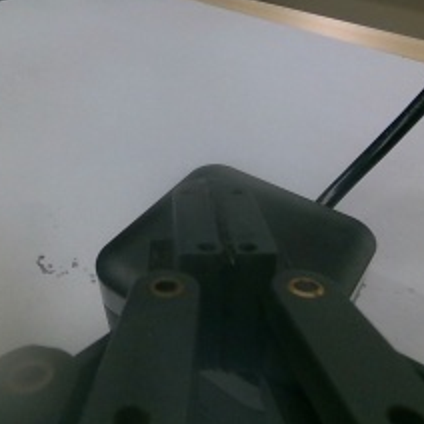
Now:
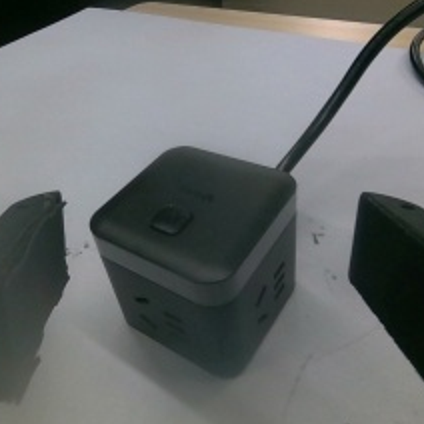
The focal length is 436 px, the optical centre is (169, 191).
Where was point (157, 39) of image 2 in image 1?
[165, 18]
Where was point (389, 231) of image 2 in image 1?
on the gripper
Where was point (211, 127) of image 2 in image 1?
[227, 130]
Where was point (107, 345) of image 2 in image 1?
hidden
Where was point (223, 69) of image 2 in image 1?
[241, 62]
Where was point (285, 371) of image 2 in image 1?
out of view
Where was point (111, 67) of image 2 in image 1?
[112, 43]
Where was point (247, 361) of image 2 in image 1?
out of view
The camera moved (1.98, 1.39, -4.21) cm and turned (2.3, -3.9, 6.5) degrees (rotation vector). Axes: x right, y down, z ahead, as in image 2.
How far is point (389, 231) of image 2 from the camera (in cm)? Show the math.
Same point in image 1: it moves with the camera, so can't triangulate
Depth by eye ≈ 8.2 cm
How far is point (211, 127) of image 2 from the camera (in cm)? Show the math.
Same point in image 1: (227, 130)
Lens distortion: small
With the camera's turn undone = (227, 130) rotated by (-2.3, 3.9, -6.5) degrees = (251, 139)
Shift in x = 251 - 211 = 40 px
Pixels from centre = 251 - 169 = 82 px
Depth = (focal length * move right - pixels from centre * move ahead) / shift = (436 * 1.98 - 82 * (-4.21)) / 40 = (863.28 - (-345.22)) / 40 = 1208.5 / 40 = 30.2 cm
